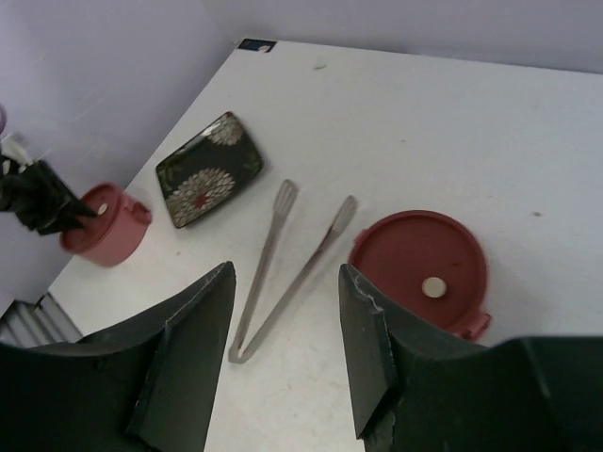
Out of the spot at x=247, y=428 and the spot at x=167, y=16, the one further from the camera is the spot at x=167, y=16.
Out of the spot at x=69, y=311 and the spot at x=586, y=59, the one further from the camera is the spot at x=69, y=311.
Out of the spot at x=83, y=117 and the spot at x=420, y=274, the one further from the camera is the spot at x=83, y=117.
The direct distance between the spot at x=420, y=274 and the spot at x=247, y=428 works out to twenty-eight centimetres.
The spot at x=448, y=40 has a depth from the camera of fifty-seven centimetres.
